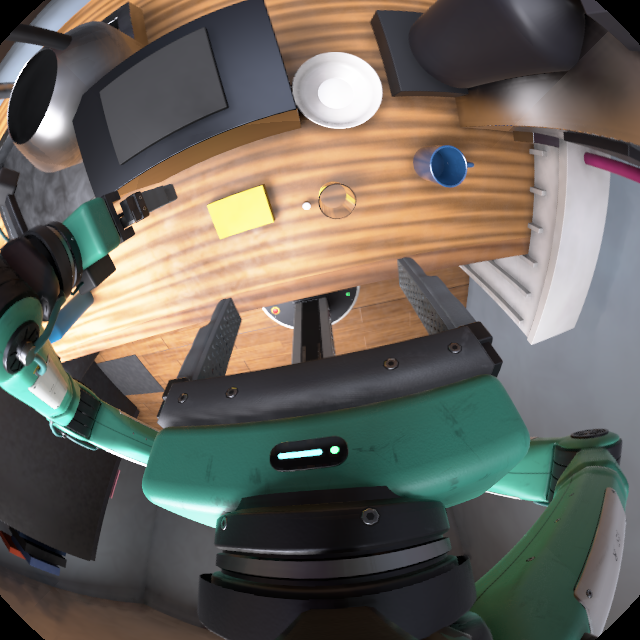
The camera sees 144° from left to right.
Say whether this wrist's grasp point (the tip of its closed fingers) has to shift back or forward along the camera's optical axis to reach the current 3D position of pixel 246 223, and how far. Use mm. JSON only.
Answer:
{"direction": "forward", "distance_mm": 339}

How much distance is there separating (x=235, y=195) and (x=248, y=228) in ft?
0.259

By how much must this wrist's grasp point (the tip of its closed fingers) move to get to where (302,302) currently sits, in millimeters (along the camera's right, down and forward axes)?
(-92, -76, 1216)

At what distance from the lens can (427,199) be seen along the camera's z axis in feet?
1.666

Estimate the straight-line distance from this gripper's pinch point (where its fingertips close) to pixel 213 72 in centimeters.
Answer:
30.9

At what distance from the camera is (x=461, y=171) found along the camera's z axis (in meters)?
0.396

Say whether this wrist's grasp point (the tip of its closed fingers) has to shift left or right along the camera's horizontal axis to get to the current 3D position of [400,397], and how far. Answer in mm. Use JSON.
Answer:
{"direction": "right", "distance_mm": 24}

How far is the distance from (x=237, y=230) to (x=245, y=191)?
0.089m

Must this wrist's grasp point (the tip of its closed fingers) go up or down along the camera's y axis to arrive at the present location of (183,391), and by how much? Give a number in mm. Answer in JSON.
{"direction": "down", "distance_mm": 45}

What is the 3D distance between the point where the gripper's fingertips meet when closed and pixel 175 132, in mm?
303

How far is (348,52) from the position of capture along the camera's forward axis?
12.03 inches

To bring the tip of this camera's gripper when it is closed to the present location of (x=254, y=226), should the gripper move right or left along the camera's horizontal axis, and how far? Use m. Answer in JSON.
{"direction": "left", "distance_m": 0.137}

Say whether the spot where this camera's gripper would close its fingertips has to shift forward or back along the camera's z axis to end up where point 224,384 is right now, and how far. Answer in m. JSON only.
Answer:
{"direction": "back", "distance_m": 0.084}

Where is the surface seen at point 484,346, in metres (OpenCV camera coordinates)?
(0.062, 0.010, 0.082)

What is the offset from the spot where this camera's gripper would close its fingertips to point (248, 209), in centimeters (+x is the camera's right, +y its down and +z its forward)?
(-14.7, -21.2, 32.1)

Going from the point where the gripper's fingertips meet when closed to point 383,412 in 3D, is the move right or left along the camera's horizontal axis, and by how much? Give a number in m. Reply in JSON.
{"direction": "right", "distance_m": 0.019}

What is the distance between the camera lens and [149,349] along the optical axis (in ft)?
6.320

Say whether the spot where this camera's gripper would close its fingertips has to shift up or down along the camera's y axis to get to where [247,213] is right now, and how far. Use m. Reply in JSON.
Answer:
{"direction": "up", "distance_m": 0.205}

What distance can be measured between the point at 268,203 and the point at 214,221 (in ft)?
0.414

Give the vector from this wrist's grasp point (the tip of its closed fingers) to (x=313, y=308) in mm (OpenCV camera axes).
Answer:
(-30, -40, 1145)
